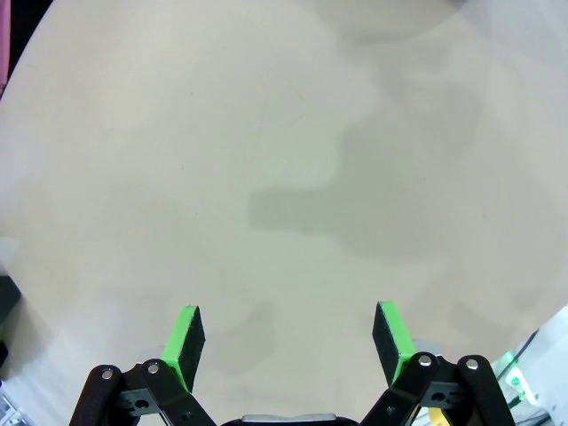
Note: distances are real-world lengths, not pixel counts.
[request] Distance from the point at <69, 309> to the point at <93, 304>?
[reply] ~54 millimeters
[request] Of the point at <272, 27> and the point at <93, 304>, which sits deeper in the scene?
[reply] The point at <93, 304>
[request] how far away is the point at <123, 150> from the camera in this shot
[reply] ~258 millimeters
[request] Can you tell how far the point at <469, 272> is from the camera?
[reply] ~236 millimeters
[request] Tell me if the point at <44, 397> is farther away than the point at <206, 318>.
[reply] Yep
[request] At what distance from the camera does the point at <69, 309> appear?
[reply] ~334 millimeters
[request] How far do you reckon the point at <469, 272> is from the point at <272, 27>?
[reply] ~248 millimeters
